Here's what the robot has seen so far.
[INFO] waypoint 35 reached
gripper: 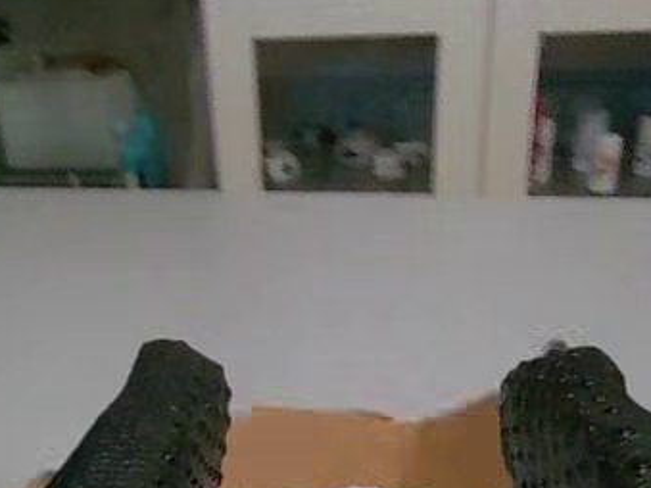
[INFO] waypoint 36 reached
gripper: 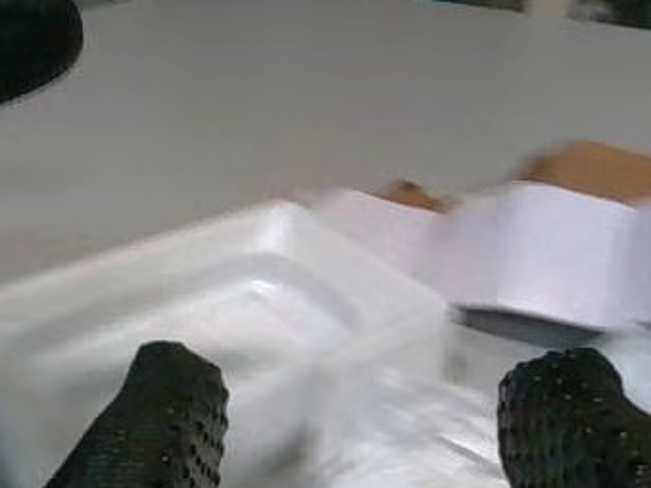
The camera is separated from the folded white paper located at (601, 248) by 12 in.
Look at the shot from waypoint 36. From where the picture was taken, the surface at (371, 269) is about 12 in away.
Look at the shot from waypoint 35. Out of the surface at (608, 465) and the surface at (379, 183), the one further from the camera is the surface at (379, 183).
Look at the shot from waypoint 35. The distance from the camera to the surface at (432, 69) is 40 in.
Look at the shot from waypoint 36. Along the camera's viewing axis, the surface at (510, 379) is 4 in out.
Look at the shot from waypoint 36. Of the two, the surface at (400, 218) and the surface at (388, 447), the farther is the surface at (400, 218).
